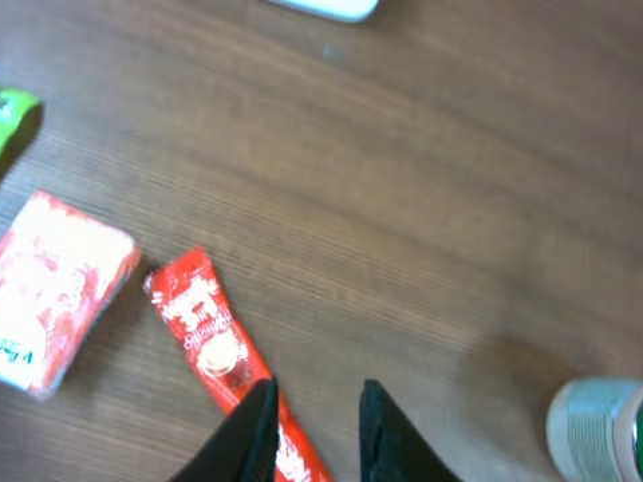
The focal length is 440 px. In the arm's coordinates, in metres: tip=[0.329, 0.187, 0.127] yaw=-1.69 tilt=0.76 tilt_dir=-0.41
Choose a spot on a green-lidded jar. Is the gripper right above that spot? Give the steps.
Green-lidded jar: at (636, 430)
Going straight down, the gripper lands at: (248, 382)
Error right in the picture ≈ 0.175 m
Error up in the picture ≈ -0.020 m
Picture right, in the arm's axes = (cos(yaw), sin(yaw)) = (cos(-1.69), sin(-1.69)) = (-0.119, -0.993)
Picture up, in the arm's axes = (-sin(yaw), cos(yaw)) = (0.993, -0.119)
Move = error right * picture right + error up * picture up = 0.175 * (-0.119, -0.993) + (-0.020) * (0.993, -0.119) = (-0.041, -0.171) m
Target = tip + move = (0.329, 0.187) + (-0.041, -0.171) = (0.288, 0.016) m
Distance to move = sqrt((-0.041)^2 + (-0.171)^2) = 0.176 m
Lined up (within 0.02 m)? 0.176 >= 0.02, so no
